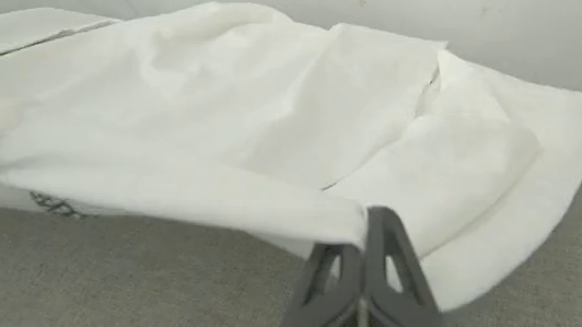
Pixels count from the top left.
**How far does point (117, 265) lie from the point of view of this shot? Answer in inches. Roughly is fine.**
10 inches.

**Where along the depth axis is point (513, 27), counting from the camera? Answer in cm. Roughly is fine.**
43 centimeters.

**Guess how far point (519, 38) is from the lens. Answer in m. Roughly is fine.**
0.43 meters.

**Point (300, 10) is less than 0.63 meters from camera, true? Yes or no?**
Yes.

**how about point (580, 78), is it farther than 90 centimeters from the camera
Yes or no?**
No.

